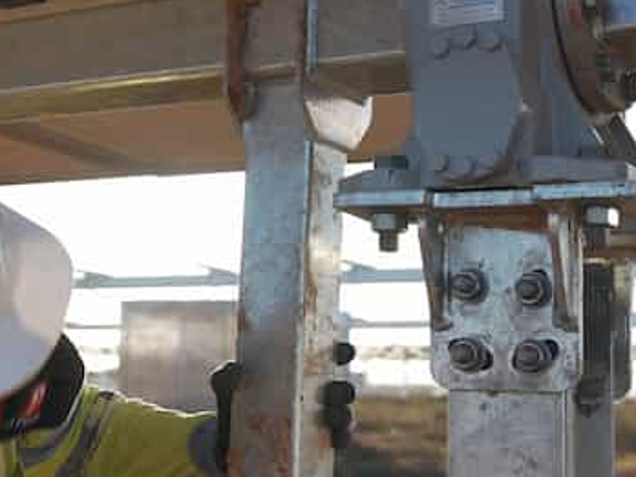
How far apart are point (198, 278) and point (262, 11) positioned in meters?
11.7

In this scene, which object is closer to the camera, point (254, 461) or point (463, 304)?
point (463, 304)

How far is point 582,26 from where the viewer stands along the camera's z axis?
1.87 meters

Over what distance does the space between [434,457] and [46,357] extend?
11.7 m

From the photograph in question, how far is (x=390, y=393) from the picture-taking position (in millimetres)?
21733

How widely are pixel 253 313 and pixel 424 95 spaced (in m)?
0.58

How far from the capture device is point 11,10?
3.07m

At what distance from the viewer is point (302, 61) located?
89.4 inches

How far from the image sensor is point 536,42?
1816 mm

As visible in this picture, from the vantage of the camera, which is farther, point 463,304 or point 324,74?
point 324,74

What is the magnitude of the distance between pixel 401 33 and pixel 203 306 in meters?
13.1

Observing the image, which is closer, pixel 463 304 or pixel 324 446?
pixel 463 304

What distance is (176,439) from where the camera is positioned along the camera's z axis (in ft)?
7.72

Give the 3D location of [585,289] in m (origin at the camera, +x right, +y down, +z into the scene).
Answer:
(0.45, 0.09, 2.10)

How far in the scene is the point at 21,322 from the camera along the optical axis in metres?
1.70

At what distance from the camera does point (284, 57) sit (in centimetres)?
230

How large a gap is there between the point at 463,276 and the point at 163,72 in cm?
90

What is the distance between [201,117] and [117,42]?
1769mm

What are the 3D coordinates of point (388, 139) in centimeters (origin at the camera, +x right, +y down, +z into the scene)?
(26, -36, 456)

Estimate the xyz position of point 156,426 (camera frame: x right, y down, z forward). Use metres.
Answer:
(-0.30, 0.35, 2.36)

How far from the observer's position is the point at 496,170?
5.89 feet
